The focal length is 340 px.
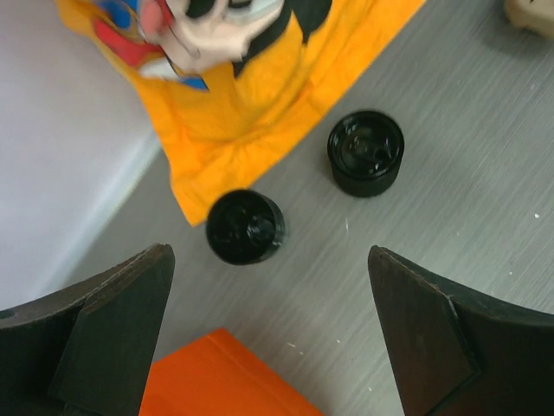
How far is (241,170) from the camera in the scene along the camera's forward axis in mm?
532

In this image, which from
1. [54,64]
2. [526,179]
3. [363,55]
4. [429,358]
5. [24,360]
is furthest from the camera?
[363,55]

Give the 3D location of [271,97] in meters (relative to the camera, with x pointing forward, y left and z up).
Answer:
(0.427, 0.008, 0.141)

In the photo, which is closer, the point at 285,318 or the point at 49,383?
the point at 49,383

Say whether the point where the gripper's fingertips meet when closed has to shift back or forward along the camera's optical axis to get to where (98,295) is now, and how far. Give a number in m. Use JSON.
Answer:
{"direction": "back", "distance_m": 0.061}

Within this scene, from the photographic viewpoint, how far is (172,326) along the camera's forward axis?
0.536m

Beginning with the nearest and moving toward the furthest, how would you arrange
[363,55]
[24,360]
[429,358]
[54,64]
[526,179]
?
[24,360] → [429,358] → [54,64] → [526,179] → [363,55]

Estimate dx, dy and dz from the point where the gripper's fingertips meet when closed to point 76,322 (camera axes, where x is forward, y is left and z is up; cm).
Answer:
(-7.3, 4.2, -0.7)

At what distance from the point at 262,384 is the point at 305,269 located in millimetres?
162

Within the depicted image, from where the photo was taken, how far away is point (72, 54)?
0.407m

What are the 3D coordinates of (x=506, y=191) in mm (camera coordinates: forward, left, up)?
(445, -303, 25)

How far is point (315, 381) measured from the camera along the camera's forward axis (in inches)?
18.67

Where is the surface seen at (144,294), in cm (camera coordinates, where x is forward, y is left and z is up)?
(11.6, 4.6, -2.9)

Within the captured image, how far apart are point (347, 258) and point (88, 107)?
0.420 metres

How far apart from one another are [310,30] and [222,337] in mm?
422

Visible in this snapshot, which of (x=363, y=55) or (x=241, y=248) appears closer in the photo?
(x=241, y=248)

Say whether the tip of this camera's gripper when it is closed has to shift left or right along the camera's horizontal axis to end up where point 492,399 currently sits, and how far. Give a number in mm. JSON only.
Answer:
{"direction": "right", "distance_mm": 47}

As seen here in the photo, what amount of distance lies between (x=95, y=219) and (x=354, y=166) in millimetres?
460

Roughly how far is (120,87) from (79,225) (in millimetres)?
260

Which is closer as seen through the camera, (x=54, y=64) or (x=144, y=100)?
(x=54, y=64)

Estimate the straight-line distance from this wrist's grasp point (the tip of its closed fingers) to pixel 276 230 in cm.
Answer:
25.0

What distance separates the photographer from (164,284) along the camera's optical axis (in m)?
0.138

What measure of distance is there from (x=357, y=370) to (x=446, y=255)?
0.647 ft

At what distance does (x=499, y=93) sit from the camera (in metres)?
0.461

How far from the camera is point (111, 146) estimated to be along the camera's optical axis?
1.779 ft

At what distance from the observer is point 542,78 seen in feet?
1.478

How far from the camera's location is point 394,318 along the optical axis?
0.118 m
